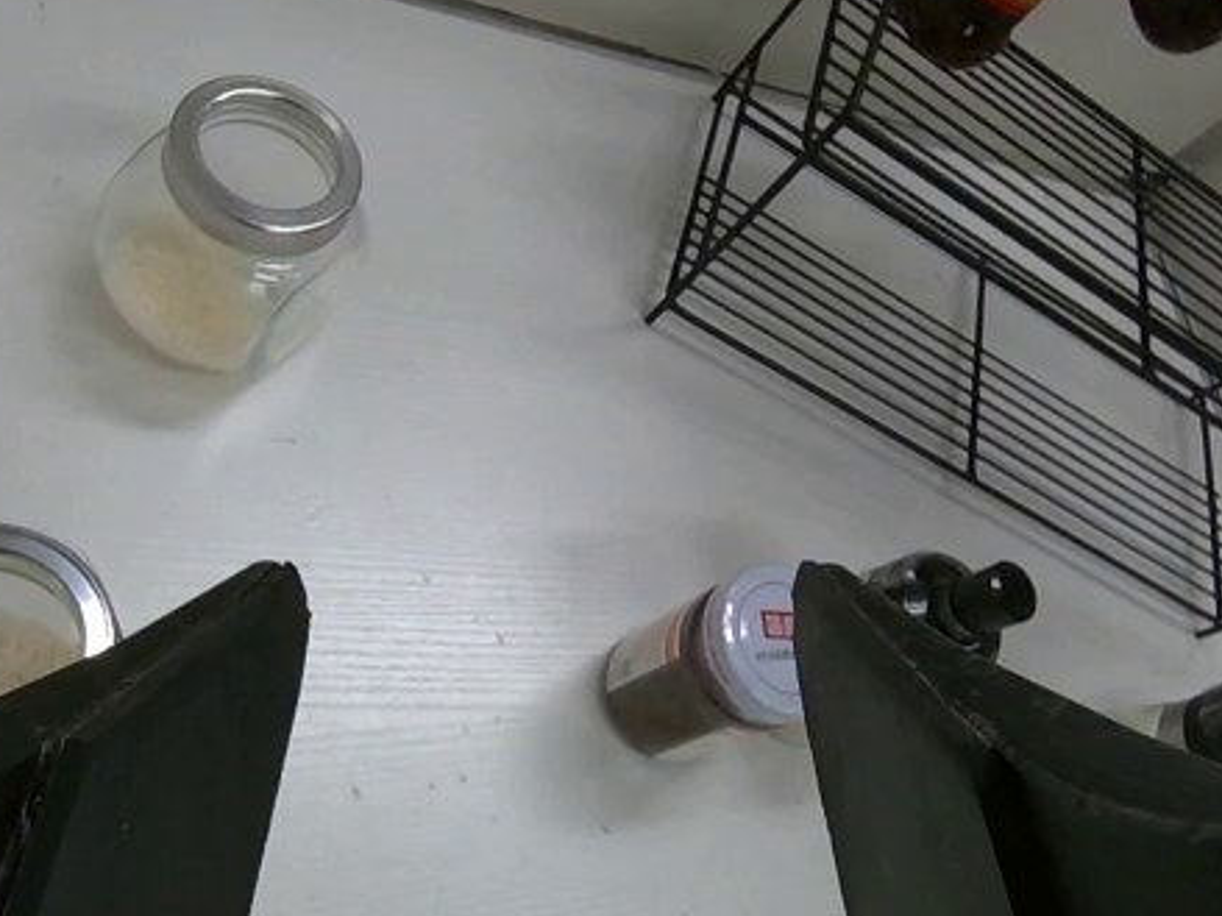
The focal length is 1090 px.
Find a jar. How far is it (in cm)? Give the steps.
Location: (221, 251)
Endpoints: (139, 336), (336, 116)
Apparent size = sqrt((336 - 139)^2 + (336 - 116)^2) = 295 px
True size ≈ 11.4 cm
Distance from the camera = focal length * true size / apparent size = 1090 * 11.4 / 295 = 42.1 cm
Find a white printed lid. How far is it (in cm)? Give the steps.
Location: (744, 630)
Endpoints: (746, 573), (755, 726)
Apparent size = sqrt((755 - 746)^2 + (726 - 573)^2) = 153 px
True size ≈ 5.7 cm
Distance from the camera = focal length * true size / apparent size = 1090 * 5.7 / 153 = 40.6 cm
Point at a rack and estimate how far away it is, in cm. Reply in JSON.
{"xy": [1092, 199], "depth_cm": 80.5}
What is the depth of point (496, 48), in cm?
61.8
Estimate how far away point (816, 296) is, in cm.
65.5
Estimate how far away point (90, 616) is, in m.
0.311
